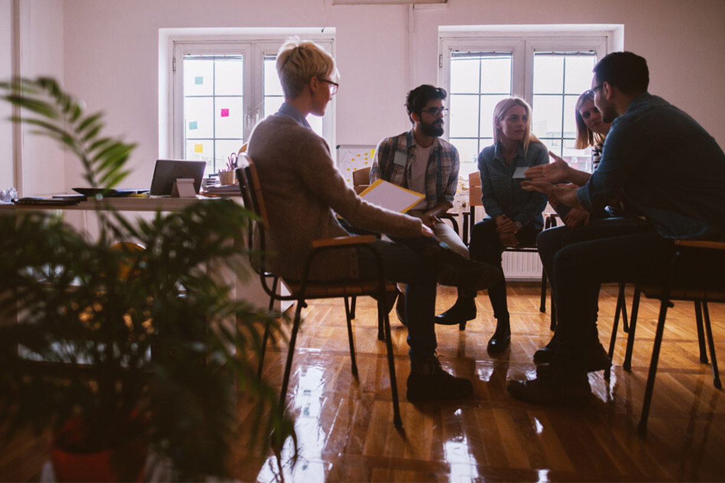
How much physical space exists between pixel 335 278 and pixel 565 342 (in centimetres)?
86

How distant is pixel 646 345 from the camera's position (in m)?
2.71

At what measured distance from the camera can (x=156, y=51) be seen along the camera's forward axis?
464 centimetres

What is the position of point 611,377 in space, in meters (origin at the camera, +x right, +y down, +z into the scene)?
(1.03, 0.56, 2.24)

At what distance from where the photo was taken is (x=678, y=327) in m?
3.09

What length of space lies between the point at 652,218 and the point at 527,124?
1.21m

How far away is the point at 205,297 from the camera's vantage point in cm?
89

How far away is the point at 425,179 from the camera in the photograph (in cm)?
292

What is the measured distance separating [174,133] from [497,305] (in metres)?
3.50

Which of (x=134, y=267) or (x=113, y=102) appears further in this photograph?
(x=113, y=102)

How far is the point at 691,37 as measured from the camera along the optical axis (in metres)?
4.37

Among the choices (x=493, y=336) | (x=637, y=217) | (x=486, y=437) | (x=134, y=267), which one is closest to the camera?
(x=134, y=267)

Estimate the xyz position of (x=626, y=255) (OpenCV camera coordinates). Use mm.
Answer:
(883, 45, 1808)

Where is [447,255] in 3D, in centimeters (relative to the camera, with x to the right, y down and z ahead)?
(29, 5, 185)

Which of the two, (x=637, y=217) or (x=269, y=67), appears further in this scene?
(x=269, y=67)

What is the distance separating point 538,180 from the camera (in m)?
2.32

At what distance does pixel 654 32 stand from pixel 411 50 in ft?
6.47

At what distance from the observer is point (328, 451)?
5.16ft

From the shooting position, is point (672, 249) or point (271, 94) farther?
point (271, 94)

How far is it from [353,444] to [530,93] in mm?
3915

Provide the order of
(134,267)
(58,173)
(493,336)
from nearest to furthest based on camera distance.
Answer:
1. (134,267)
2. (493,336)
3. (58,173)

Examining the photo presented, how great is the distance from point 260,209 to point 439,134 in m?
1.54

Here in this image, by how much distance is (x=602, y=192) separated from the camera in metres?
1.87
